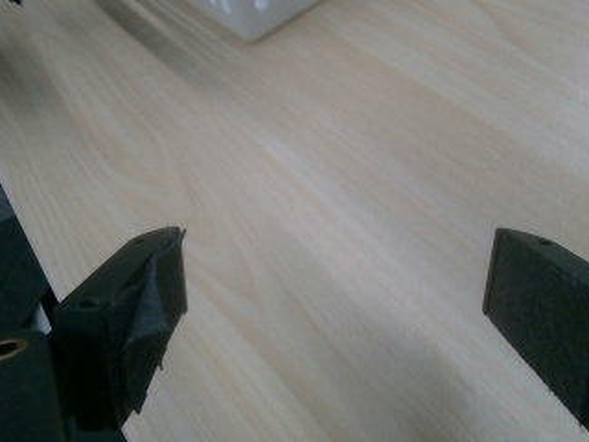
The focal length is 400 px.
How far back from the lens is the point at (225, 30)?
Its depth is about 0.24 meters.
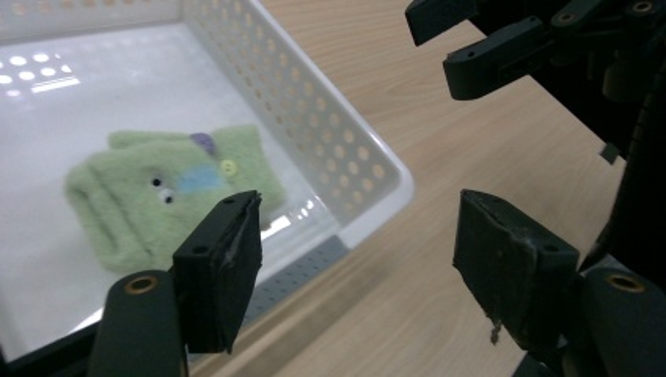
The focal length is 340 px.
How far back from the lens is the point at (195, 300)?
Its depth is about 0.07 meters.
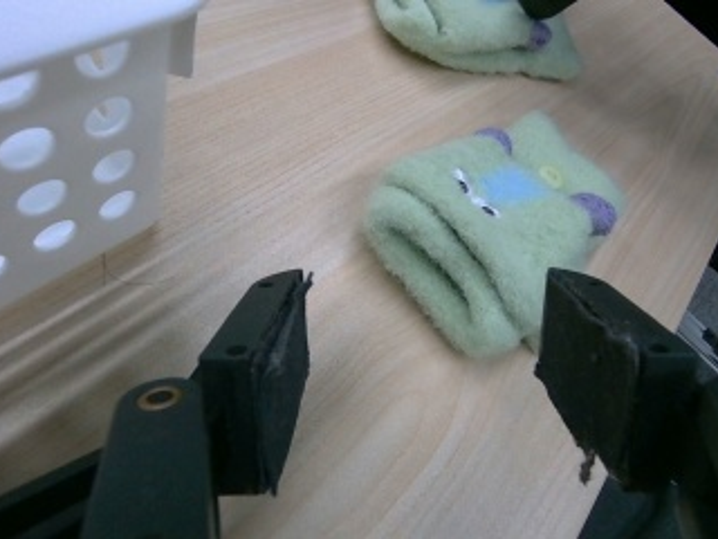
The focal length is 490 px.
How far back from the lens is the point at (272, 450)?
Its depth is about 0.07 meters.
